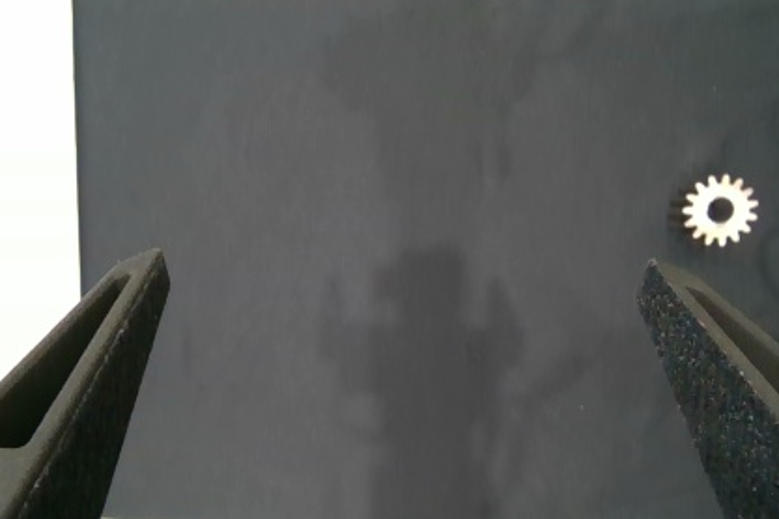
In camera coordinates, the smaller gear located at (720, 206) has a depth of 36.9 centimetres.
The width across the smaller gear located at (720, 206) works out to 4.1 centimetres.
